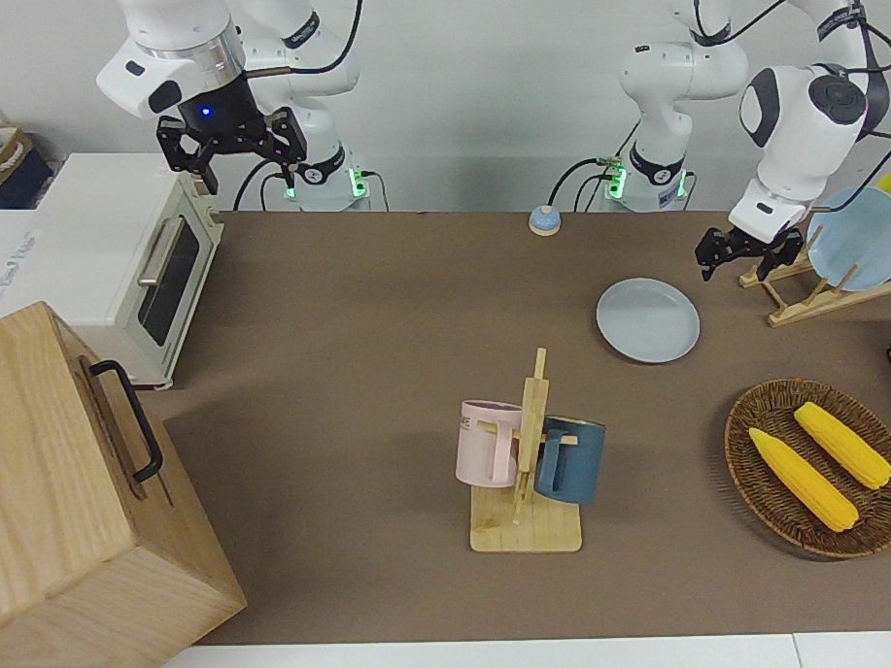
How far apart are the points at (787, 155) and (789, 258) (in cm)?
23.6
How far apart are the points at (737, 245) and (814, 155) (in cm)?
19.8
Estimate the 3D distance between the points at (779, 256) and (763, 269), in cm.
3.5
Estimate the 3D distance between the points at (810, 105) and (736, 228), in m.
0.22
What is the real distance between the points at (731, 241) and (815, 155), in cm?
19.4
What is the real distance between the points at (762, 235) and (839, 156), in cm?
12.5
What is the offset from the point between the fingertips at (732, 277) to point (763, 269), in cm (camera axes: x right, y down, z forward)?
4.5, -1.2, -1.4
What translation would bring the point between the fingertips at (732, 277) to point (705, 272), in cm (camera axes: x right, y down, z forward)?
-5.1, -0.6, -2.3
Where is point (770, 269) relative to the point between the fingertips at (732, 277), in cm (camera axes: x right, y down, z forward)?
4.9, -1.0, -2.9
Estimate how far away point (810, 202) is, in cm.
78.3
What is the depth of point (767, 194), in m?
0.79
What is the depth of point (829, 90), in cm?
68.8
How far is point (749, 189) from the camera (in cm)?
80.0
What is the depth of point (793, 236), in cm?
89.4
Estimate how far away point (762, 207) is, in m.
0.79
